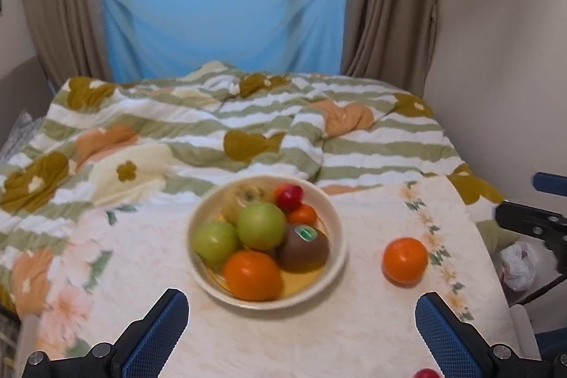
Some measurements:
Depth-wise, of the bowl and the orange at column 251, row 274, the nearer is the orange.
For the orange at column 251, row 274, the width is 0.061m.
